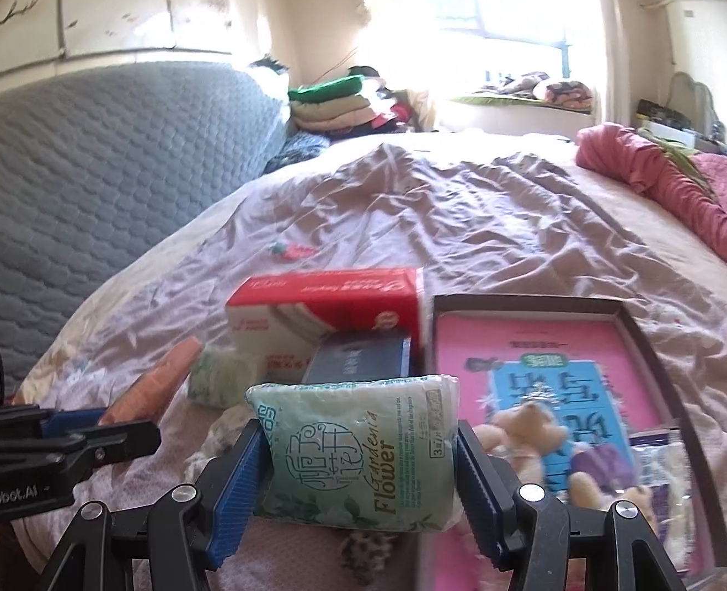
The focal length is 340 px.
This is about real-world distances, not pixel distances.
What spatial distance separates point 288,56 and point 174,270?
259.8 cm

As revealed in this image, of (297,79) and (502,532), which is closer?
(502,532)

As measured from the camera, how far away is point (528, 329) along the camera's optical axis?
1.055 ft

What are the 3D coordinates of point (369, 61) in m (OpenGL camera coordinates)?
(0.049, 1.918, -2.300)

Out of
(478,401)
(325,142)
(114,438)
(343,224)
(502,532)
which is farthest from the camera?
(325,142)

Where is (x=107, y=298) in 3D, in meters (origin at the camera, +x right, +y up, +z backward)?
(-0.484, 0.010, -0.514)

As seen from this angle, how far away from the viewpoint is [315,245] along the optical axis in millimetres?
580

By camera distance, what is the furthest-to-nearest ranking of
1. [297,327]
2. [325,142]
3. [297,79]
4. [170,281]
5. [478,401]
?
[297,79] → [325,142] → [170,281] → [297,327] → [478,401]

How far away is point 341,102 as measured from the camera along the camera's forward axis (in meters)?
1.703

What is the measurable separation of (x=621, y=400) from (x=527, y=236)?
0.361 m

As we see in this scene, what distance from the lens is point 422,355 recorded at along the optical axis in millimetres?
271

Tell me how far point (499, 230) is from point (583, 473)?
1.464 ft

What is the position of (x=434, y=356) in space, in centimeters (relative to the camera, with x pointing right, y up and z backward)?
(6.5, -5.4, -30.2)

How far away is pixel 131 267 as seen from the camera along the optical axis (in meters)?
0.626

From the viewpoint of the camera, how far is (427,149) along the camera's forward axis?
122.8cm

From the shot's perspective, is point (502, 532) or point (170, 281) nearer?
point (502, 532)

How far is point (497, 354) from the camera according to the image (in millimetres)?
299

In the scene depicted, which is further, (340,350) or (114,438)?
(340,350)

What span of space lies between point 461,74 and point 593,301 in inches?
136.24

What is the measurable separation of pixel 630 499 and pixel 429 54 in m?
2.929

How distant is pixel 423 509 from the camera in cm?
8.8

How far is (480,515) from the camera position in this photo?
7.0 cm

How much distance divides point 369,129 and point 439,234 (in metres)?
1.483
